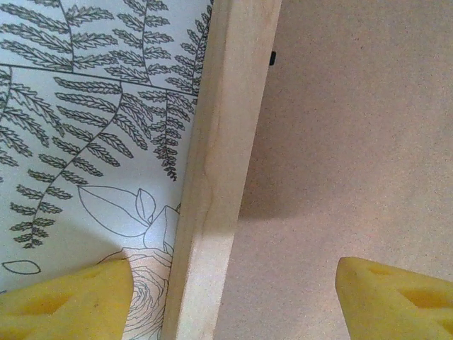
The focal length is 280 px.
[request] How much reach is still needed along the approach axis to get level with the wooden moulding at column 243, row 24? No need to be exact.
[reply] Approximately 2 cm
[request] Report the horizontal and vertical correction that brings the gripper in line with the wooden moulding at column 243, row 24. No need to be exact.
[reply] Right by 0 cm; up by 8 cm
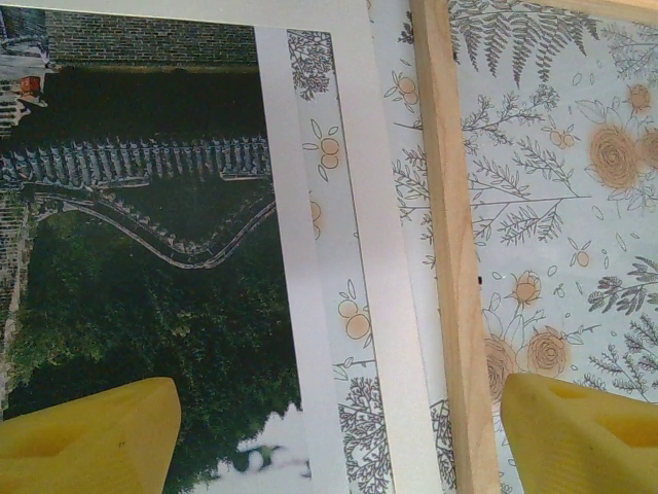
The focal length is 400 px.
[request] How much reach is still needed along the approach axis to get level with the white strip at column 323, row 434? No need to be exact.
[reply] Approximately 6 cm
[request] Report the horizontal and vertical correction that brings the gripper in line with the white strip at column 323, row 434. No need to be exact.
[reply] Left by 1 cm; down by 8 cm
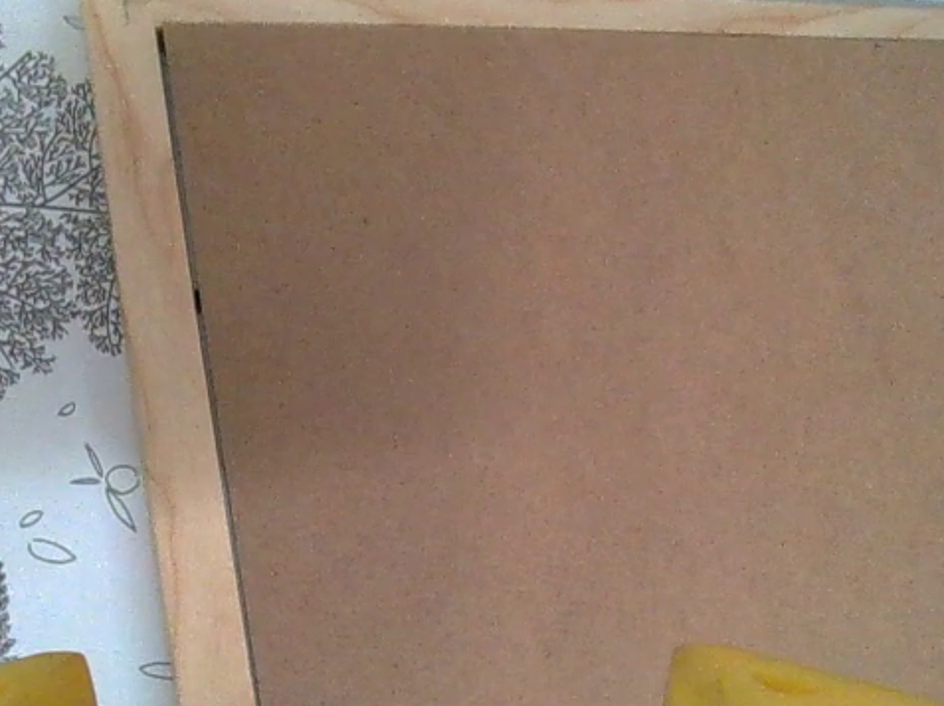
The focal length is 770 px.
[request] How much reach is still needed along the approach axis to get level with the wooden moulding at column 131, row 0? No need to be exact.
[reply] Approximately 14 cm
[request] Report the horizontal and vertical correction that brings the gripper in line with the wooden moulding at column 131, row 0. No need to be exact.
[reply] Left by 6 cm; up by 8 cm
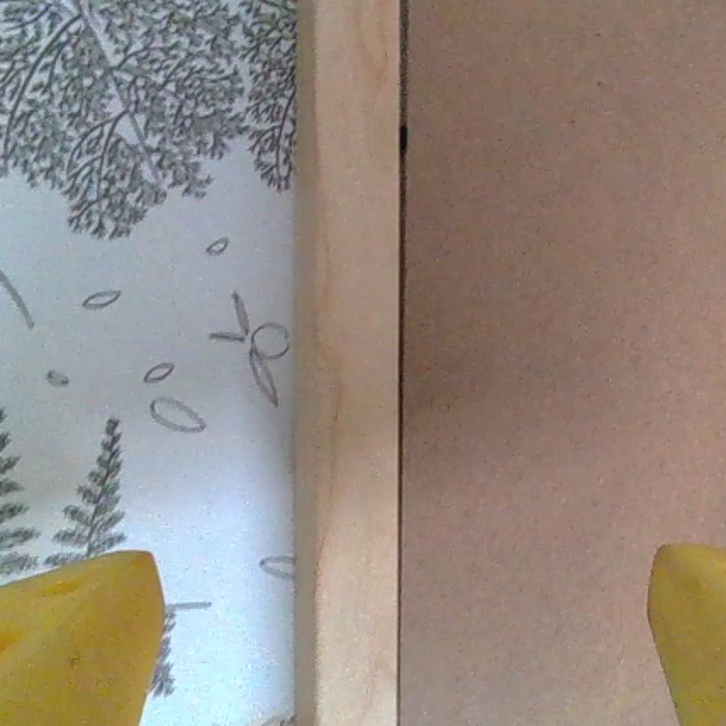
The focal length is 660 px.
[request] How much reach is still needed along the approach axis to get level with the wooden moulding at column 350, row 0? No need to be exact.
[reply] Approximately 5 cm
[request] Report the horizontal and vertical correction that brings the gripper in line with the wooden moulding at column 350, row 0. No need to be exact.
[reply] Left by 1 cm; up by 7 cm
